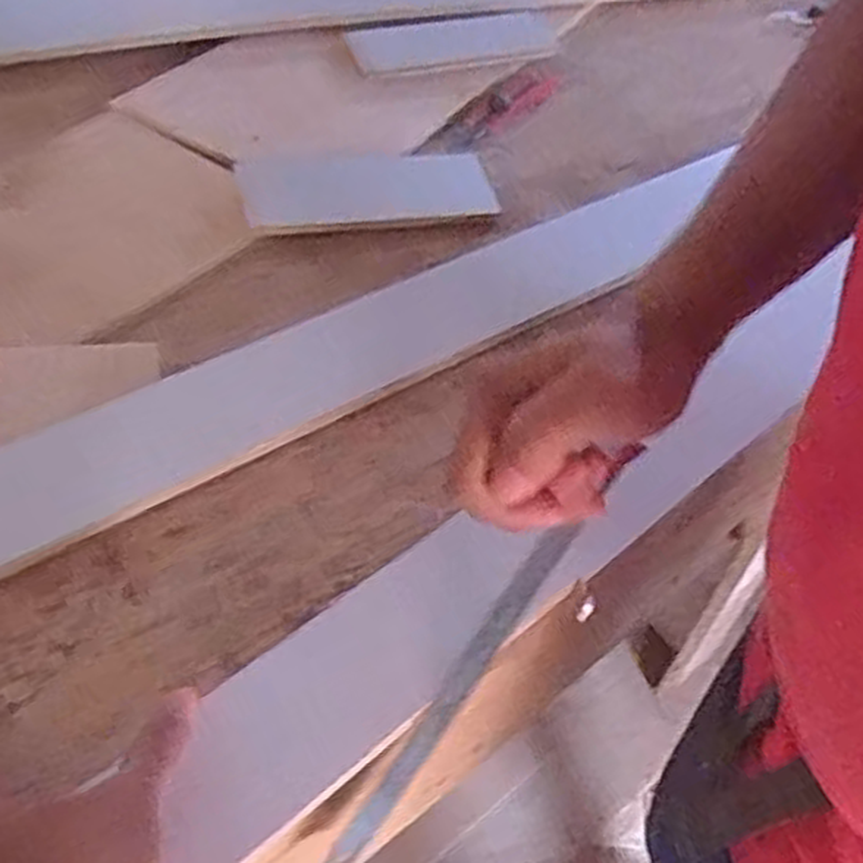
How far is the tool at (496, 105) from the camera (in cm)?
88.2
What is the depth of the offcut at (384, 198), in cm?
78.0
